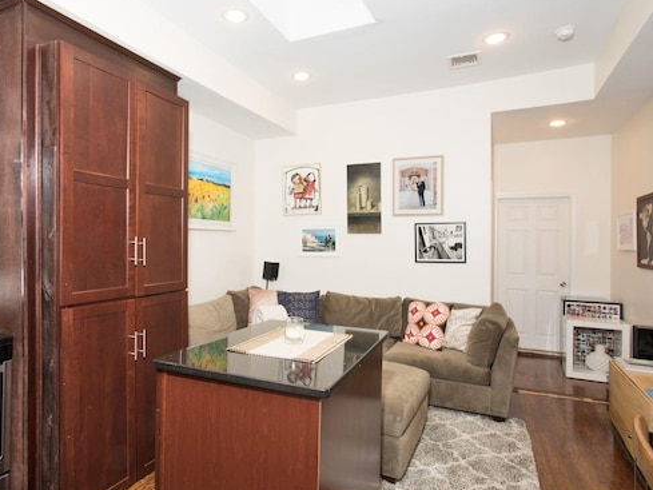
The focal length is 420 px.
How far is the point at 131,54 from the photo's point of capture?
101 inches

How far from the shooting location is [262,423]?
1.38 meters

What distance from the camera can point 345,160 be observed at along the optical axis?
4.66m

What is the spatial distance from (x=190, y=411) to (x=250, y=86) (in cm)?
312

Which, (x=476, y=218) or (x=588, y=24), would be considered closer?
(x=588, y=24)

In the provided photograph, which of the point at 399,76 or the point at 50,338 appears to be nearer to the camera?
the point at 50,338

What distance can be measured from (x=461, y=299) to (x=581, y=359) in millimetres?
1633

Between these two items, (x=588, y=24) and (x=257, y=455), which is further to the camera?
(x=588, y=24)

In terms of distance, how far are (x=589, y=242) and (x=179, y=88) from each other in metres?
4.96

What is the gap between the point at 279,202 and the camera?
491 cm

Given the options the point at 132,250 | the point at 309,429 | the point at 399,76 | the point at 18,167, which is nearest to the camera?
the point at 309,429

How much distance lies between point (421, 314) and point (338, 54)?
2.43 meters

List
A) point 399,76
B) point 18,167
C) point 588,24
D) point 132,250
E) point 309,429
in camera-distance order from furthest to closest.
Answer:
point 399,76 → point 588,24 → point 132,250 → point 18,167 → point 309,429

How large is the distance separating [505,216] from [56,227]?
17.4 ft

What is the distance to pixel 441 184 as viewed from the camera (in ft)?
14.2

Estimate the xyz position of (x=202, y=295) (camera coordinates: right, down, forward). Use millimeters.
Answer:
(-1230, 500, 4036)

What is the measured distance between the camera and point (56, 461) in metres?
1.89

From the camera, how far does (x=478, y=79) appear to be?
4080 mm

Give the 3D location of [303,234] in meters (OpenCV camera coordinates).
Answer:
(-0.27, -0.12, 4.82)

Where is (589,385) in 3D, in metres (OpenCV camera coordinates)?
(2.64, 1.42, 4.48)

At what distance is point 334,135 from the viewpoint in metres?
4.71

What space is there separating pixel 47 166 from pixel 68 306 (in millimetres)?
686

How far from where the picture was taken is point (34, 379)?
1925 millimetres
